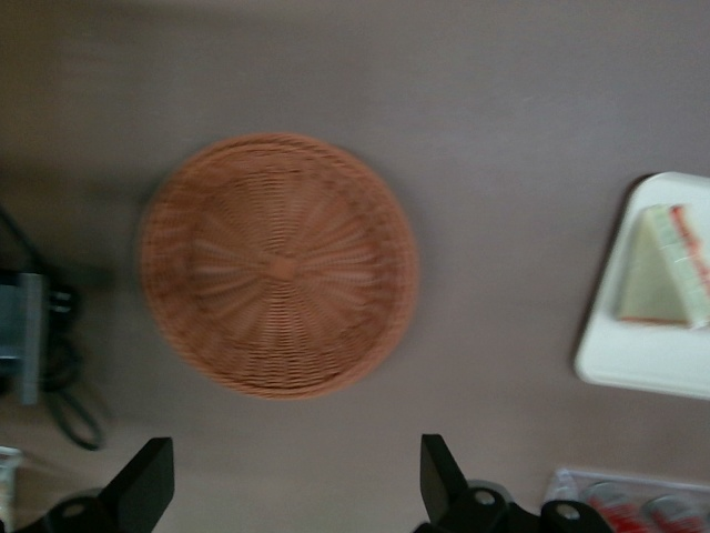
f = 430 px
Can you measure the sandwich at (663, 273) to the basket at (276, 267)? Answer in a sentence.
Measured in 3D, the distance from the sandwich at (663, 273) to the basket at (276, 267) is 456mm.

Where along the depth axis is the sandwich at (663, 273), counting from the camera? Tell me briefly.
The sandwich at (663, 273) sits 507mm from the camera.

In this picture, how far from the camera is the tray at (655, 355)? Answer in a sentence.
The picture puts the tray at (655, 355) at a depth of 542mm.

